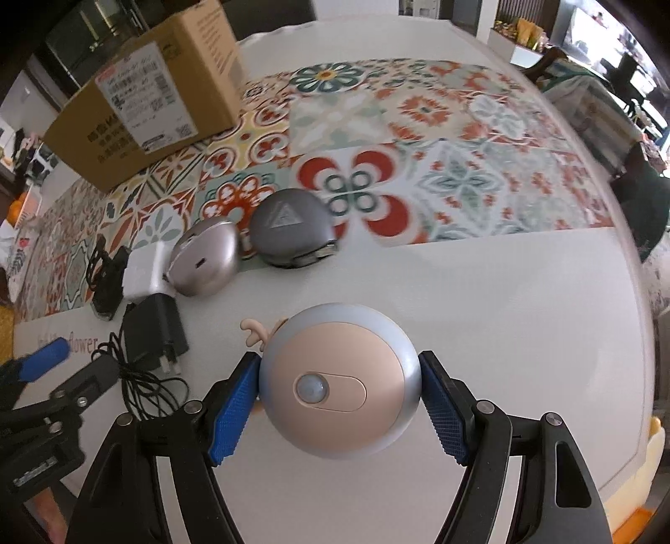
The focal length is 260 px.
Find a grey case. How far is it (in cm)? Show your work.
Pixel: (292, 233)
Endpoints: (250, 238), (331, 218)
Apparent size = √((331 - 250)² + (238 - 218)²) = 83 px
Actual size ≈ 5.2 cm
Distance = focal length × actual size / apparent size = 260 × 5.2 / 83 = 16.3 cm
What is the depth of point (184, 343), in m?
0.15
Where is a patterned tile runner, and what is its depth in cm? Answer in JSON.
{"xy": [413, 152], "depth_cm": 19.0}
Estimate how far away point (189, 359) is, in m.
0.16
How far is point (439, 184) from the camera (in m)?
0.18
